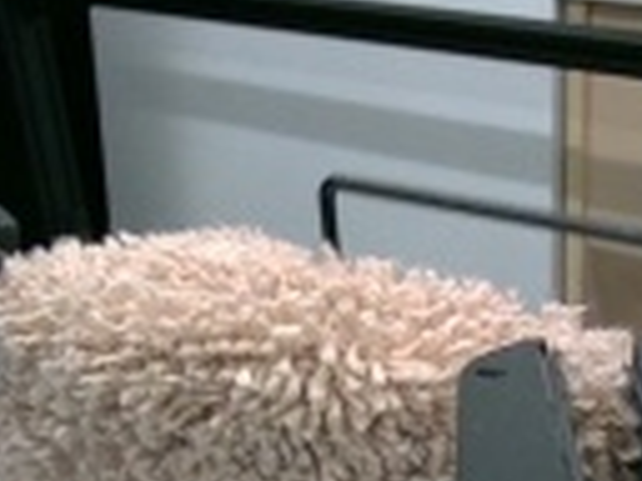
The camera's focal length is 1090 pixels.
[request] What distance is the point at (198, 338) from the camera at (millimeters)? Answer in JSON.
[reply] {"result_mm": 141}
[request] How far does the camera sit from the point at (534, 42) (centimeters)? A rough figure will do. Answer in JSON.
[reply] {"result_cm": 112}
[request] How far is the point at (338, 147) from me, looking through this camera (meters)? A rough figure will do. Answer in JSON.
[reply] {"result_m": 1.76}
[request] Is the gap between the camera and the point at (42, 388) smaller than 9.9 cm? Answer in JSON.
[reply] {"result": false}
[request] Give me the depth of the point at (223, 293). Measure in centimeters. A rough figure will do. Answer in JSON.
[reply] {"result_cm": 15}
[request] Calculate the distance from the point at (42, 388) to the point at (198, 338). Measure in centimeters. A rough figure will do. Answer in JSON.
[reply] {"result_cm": 3}
